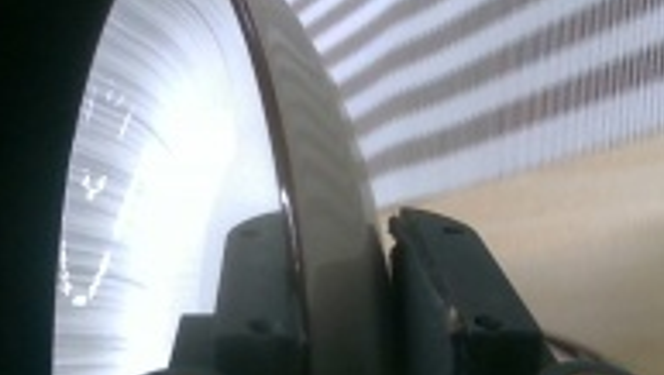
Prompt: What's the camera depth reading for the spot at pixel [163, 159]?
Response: 21.5 cm

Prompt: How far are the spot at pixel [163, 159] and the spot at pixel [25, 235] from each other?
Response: 129.3 cm

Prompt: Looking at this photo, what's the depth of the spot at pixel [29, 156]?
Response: 141.4 cm

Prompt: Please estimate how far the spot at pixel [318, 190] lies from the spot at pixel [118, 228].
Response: 15.0 cm

